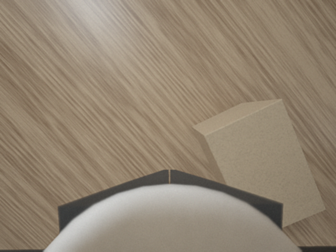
required TCP move to reach the box at <261, 156> (inches) = 3 right, 0 up, 1 forward
